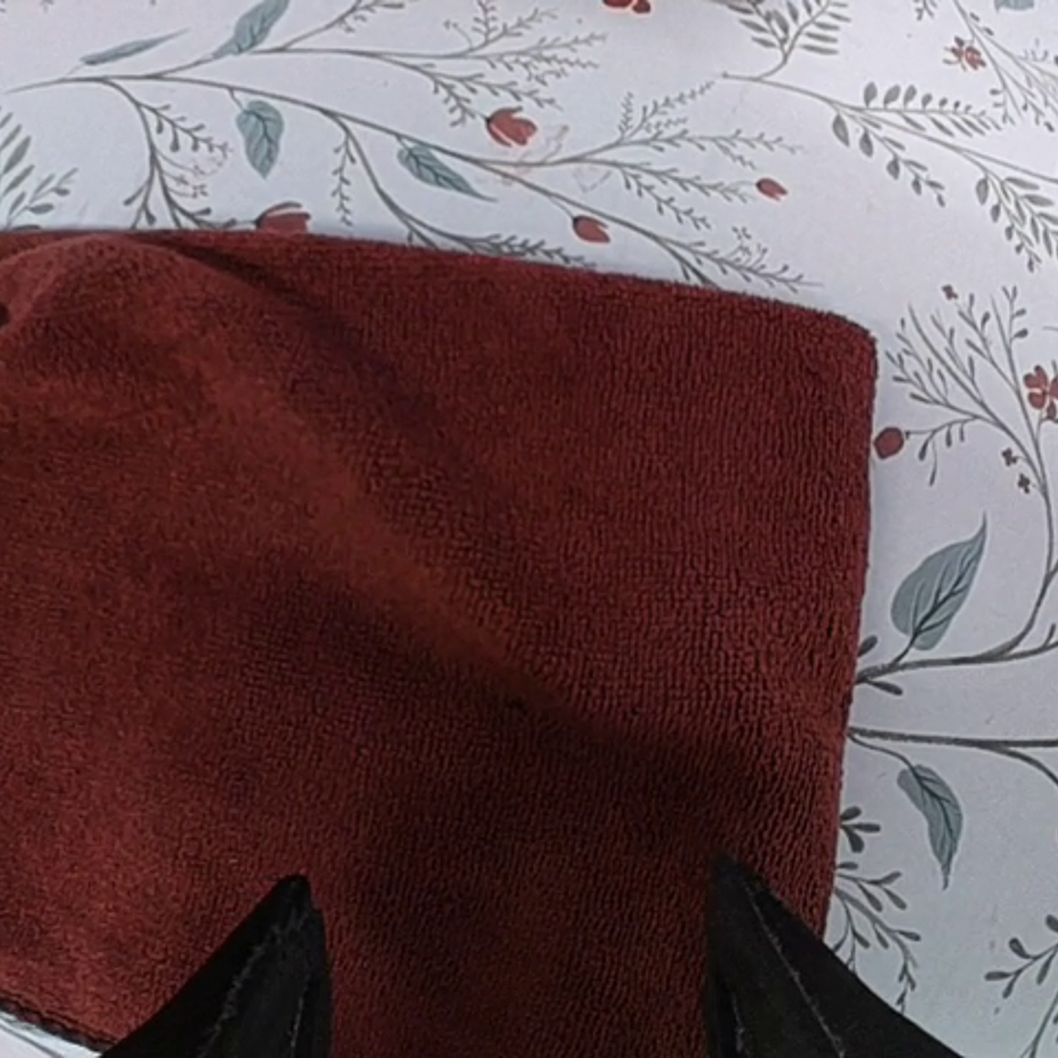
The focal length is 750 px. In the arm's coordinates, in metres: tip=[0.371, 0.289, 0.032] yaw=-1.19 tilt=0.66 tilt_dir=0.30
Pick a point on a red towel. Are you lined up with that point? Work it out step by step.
Red towel: at (411, 578)
Where the gripper would land if lowered straight down: (510, 884)
Offset right in the picture ≈ -0.015 m
Offset up in the picture ≈ 0.047 m
Picture right, in the arm's axes = (cos(yaw), sin(yaw)) = (cos(-1.19), sin(-1.19)) = (0.372, -0.928)
Picture up, in the arm's axes = (-sin(yaw), cos(yaw)) = (0.928, 0.372)
Move = offset right × picture right + offset up × picture up = -0.015 × (0.372, -0.928) + 0.047 × (0.928, 0.372) = (0.038, 0.031) m
New position = tip + move = (0.371, 0.289) + (0.038, 0.031) = (0.409, 0.320) m
Distance to move = √(0.038² + 0.031²) = 0.049 m
Lined up (within 0.02 m)? 0.049 ≥ 0.02, so no
